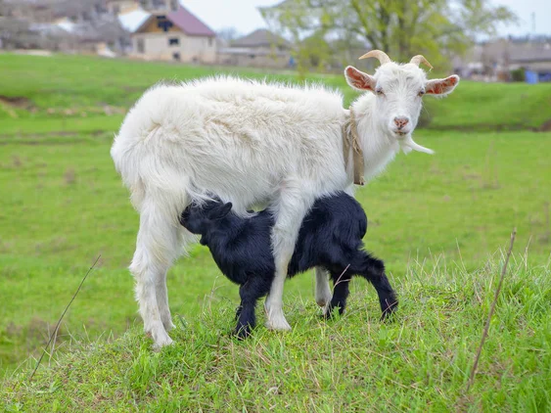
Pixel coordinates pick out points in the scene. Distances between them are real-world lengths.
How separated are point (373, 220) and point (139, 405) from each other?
13658 mm

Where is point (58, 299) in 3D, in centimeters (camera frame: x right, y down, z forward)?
(-371, 160, 1204)

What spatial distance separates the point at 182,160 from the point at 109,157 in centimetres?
2265

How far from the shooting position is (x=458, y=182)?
22184 millimetres

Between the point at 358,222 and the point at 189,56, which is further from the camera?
the point at 189,56

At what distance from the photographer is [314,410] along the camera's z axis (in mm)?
4235

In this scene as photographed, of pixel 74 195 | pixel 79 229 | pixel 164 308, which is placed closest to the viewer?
pixel 164 308

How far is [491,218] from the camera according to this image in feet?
58.2

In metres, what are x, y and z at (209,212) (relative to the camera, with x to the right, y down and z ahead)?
(-0.49, 0.05, 5.31)

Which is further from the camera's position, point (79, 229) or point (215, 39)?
point (215, 39)

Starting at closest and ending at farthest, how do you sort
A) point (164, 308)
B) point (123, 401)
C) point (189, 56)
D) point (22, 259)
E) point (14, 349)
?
point (123, 401)
point (164, 308)
point (14, 349)
point (22, 259)
point (189, 56)

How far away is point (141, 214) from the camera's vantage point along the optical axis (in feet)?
17.9

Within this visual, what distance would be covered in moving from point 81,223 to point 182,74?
3278 cm

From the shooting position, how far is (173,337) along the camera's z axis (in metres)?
5.64

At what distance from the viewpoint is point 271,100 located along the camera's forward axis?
5.85 metres

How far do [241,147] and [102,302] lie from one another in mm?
7172

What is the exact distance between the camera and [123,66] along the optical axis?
2126 inches

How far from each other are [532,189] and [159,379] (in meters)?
18.0

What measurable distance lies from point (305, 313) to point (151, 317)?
134 centimetres

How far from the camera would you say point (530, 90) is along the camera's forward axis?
131ft

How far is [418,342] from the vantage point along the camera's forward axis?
15.4ft

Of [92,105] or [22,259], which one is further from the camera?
[92,105]

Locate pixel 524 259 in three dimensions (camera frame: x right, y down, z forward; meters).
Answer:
(2.15, 0.46, 6.10)
